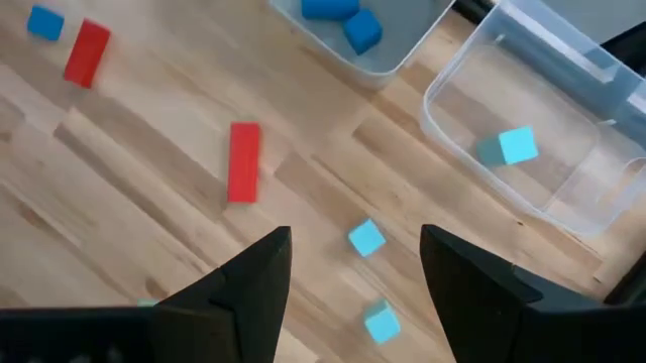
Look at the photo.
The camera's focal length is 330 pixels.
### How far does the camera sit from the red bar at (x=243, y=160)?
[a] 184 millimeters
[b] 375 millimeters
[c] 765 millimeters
b

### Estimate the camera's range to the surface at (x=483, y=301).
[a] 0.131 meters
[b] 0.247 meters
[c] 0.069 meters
c

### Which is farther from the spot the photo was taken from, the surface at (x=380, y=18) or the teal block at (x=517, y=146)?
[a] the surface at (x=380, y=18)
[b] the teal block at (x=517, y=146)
a

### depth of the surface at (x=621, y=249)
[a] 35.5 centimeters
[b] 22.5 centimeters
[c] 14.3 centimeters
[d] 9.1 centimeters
a

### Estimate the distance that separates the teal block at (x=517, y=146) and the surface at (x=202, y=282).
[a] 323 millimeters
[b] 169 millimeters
a

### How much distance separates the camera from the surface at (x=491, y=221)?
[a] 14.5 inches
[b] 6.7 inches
a

